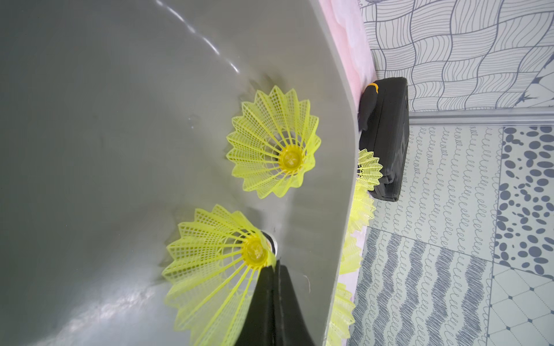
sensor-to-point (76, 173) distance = 75 millimetres
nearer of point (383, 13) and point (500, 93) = point (383, 13)
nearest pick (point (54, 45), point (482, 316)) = point (54, 45)
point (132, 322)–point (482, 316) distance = 682 millimetres
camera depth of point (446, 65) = 409 millimetres
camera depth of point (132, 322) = 97 millimetres
